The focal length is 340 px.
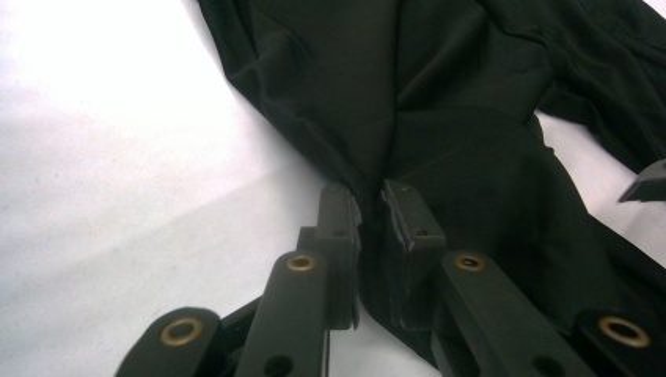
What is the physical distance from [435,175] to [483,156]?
2.9 cm

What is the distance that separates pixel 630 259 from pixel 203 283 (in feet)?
0.62

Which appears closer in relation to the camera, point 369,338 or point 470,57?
point 369,338

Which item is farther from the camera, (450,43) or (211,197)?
(450,43)

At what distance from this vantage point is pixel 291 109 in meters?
0.15

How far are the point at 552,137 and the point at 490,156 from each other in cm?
7.9

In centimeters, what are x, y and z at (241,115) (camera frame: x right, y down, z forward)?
(-4.1, -3.3, 15.2)

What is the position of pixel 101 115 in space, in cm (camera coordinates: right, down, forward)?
(-9.2, -2.9, 13.4)

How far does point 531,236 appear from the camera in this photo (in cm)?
14.1

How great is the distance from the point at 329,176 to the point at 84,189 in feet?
0.29

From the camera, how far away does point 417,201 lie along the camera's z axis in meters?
0.09

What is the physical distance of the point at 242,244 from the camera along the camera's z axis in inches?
5.01

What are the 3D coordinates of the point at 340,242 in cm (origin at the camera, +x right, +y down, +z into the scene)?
(0.1, 1.2, 7.5)

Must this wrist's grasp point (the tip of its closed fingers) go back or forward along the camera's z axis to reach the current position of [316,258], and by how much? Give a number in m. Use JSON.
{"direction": "back", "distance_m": 0.044}

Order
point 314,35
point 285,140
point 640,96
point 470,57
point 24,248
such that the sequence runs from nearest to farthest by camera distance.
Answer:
point 24,248 < point 285,140 < point 314,35 < point 470,57 < point 640,96

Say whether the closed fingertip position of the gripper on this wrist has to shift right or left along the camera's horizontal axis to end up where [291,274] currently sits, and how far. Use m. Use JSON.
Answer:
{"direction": "left", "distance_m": 0.018}

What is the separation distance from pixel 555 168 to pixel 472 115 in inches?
1.73

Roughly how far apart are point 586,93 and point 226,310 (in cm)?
23.4

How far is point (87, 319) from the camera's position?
0.342 feet

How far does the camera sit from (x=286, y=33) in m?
0.17

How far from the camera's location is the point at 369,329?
125 mm

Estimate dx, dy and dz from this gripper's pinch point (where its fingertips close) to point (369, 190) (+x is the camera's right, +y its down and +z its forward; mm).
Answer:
(3, -7, 4)

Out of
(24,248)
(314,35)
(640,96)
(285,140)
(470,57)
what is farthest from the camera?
(640,96)

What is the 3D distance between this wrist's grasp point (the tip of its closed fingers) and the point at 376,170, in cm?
2.3

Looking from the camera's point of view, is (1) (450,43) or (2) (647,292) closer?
(2) (647,292)

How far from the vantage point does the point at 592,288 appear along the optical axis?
0.13 m

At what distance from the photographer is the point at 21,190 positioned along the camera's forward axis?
115 mm
